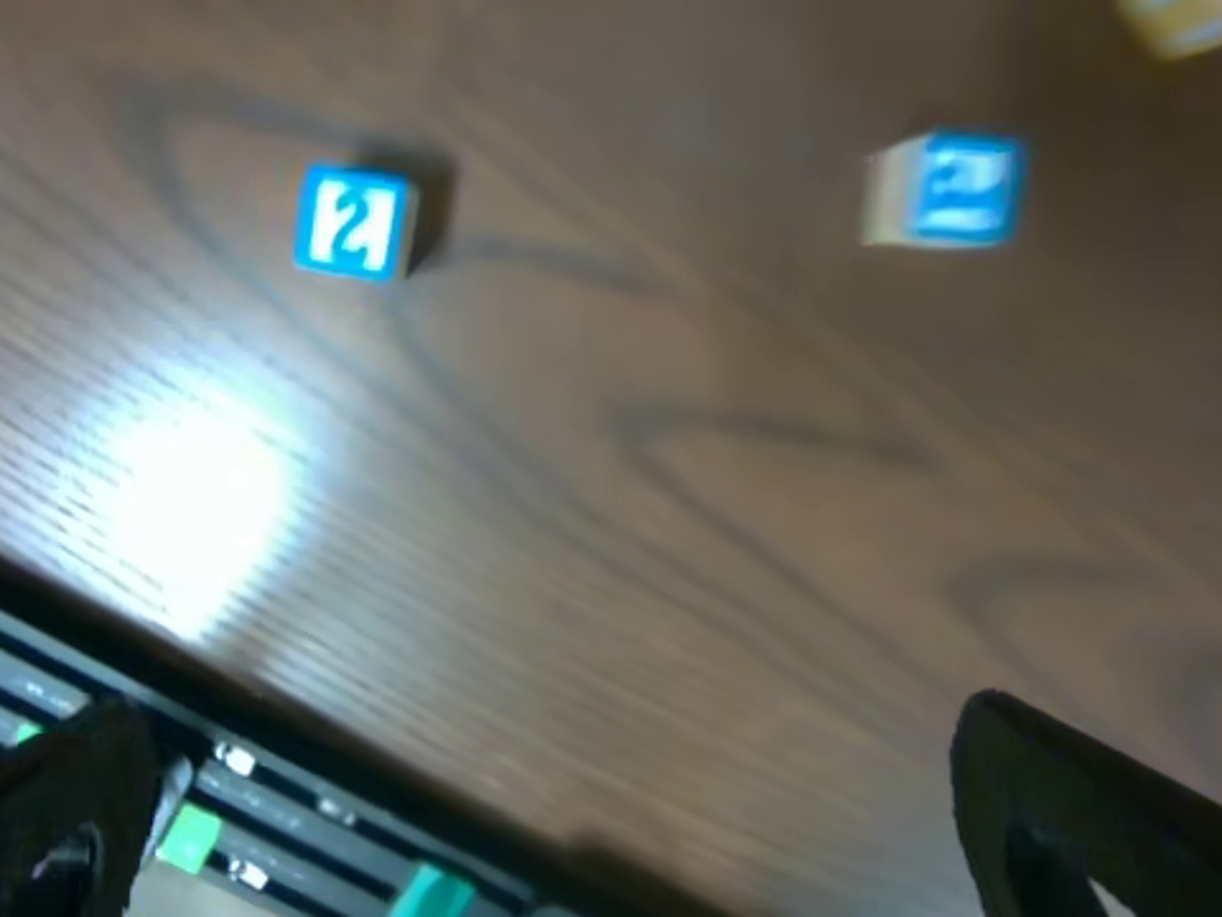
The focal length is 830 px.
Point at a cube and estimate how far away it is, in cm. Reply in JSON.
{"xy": [945, 179], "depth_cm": 24.3}
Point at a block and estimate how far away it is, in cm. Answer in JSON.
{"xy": [357, 202], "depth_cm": 24.2}
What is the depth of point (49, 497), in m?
0.290
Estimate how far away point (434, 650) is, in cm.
30.3
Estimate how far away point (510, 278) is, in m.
0.277
